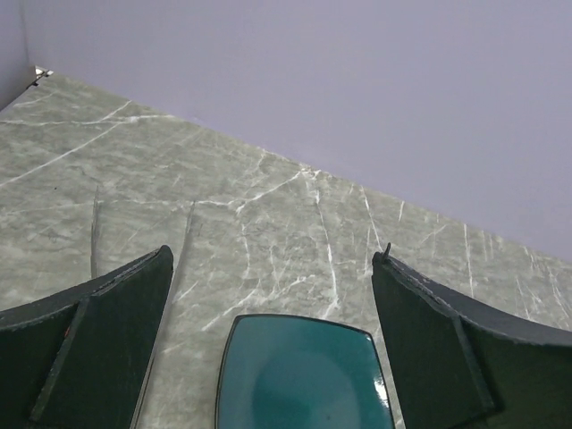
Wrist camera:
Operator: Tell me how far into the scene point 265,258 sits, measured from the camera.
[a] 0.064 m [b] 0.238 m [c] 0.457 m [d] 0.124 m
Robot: [c]
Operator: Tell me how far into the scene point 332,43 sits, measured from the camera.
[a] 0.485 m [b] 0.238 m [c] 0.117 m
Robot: [a]
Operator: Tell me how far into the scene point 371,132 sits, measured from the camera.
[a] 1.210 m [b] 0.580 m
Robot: [b]
